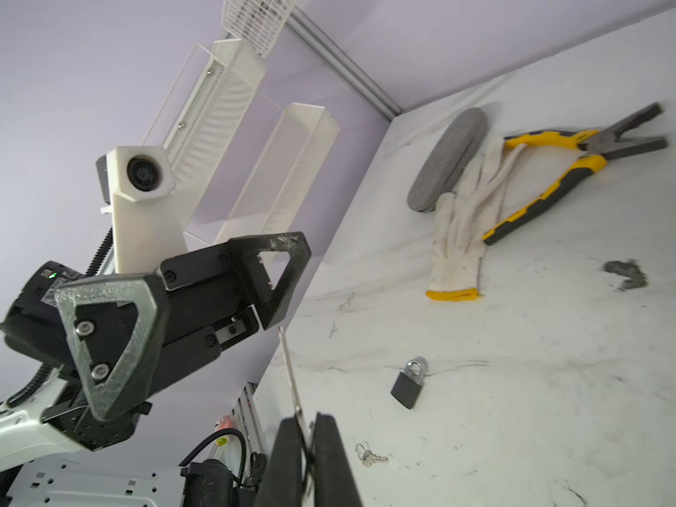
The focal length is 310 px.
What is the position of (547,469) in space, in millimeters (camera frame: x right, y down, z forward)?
(159, 156, 260)

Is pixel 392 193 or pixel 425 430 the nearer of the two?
pixel 425 430

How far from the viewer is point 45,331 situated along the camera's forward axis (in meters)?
0.199

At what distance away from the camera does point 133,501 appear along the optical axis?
36.7 cm

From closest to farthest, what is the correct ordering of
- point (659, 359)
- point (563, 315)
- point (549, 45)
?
1. point (659, 359)
2. point (563, 315)
3. point (549, 45)

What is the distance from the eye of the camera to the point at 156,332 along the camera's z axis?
117 mm

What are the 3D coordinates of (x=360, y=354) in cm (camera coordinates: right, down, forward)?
(3.1, 14.5, 48.4)

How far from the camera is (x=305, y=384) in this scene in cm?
56.2

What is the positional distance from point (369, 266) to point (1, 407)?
0.493 m

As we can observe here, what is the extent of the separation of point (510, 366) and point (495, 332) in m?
0.035

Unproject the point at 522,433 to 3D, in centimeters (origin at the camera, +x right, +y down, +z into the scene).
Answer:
(15.3, 14.3, 28.3)

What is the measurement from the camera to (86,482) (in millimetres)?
356

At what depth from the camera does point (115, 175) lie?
177 millimetres

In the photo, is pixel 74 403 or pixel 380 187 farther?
pixel 380 187

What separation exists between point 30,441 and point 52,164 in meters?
0.476

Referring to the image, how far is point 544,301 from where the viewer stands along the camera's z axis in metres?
0.318

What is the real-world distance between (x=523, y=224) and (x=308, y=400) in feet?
1.325

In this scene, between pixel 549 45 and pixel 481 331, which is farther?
pixel 549 45

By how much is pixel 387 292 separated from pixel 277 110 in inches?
17.30

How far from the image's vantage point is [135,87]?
0.552m

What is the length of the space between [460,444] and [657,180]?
27.5 cm

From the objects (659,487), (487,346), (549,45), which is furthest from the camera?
(549,45)

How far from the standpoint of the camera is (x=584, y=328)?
28.5 centimetres
